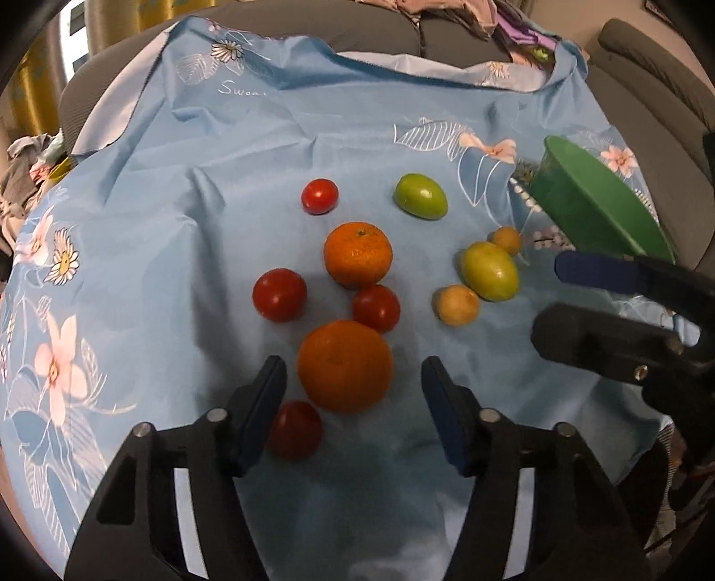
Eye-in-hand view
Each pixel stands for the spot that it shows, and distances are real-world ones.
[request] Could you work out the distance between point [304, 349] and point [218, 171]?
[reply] About 17.7 cm.
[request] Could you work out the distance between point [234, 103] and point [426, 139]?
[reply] About 29.1 cm.
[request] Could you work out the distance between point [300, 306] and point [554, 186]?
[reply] About 22.9 cm.
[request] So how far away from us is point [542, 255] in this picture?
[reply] About 19.2 cm.
